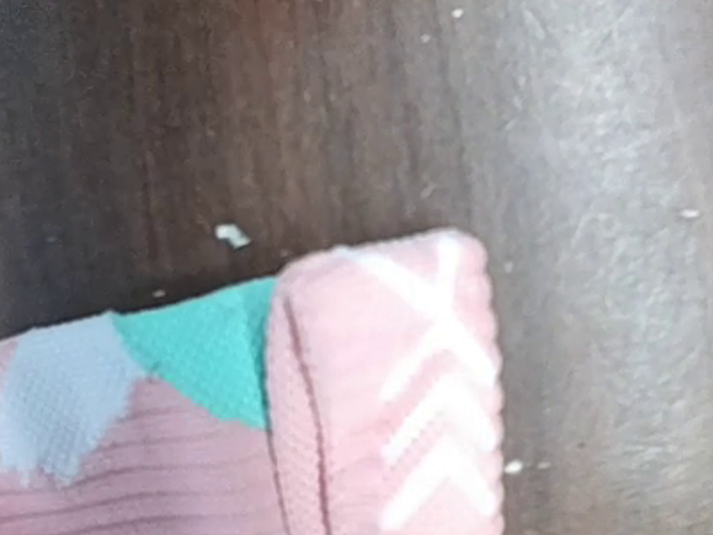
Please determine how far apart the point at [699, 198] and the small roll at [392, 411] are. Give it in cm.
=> 6.0 centimetres.
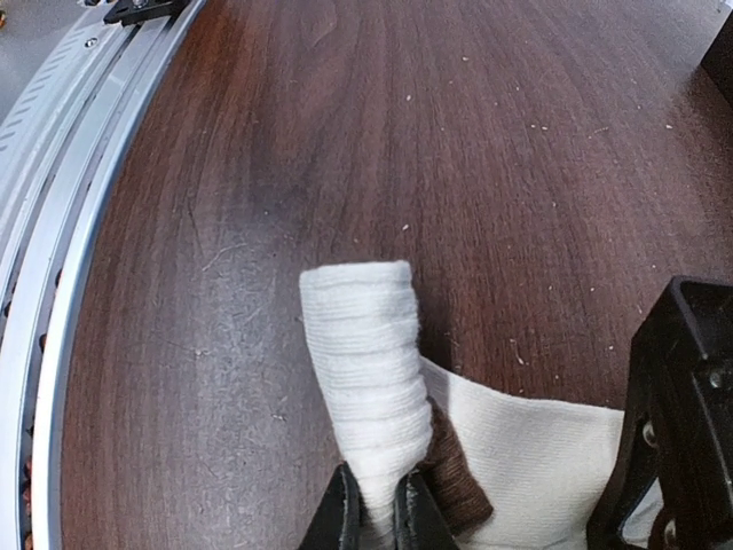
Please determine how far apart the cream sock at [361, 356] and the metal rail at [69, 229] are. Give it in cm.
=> 14.6 centimetres.
